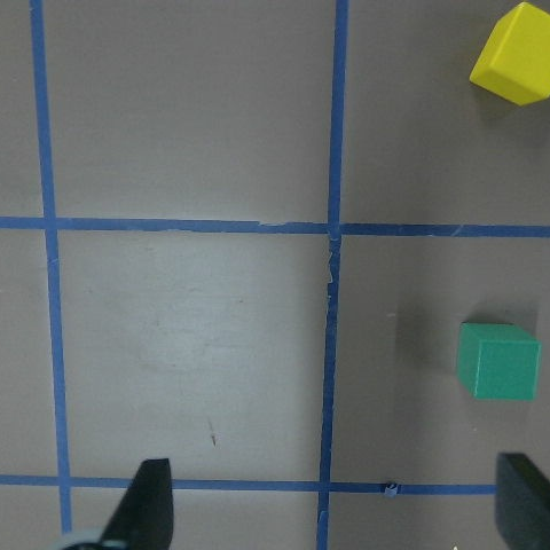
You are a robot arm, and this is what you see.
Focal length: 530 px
How much left-right adjustment before the fingers are lined up with the green block at column 497, row 354, in centimetres?
Right 14.9 cm.

How much more must the gripper move forward for its fingers to be level with the green block at column 497, row 354, in centimetres?
About 25.4 cm.

